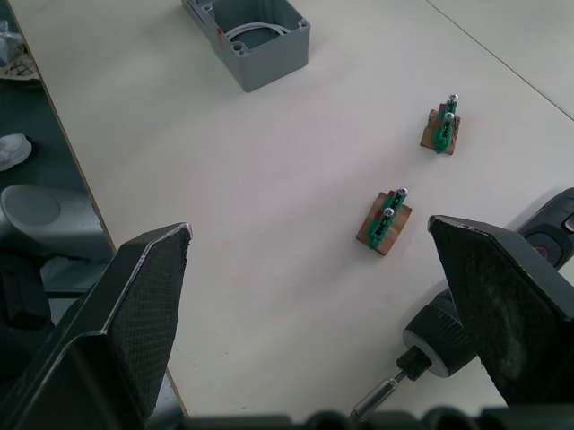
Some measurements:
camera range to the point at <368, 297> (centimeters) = 23.9
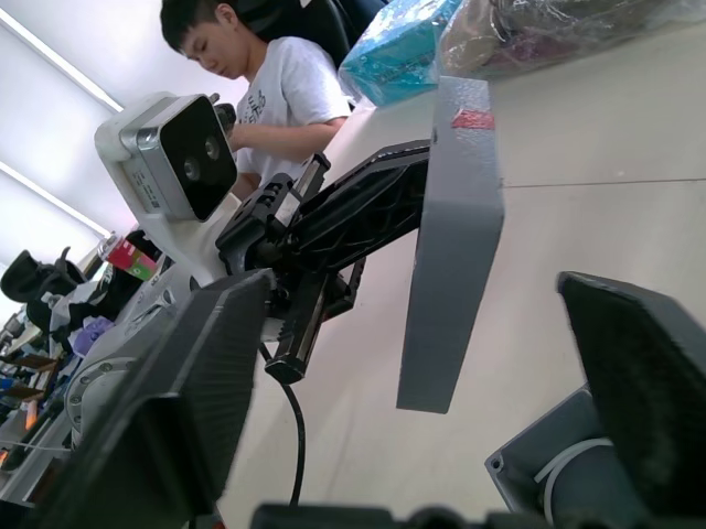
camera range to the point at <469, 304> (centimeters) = 9.5
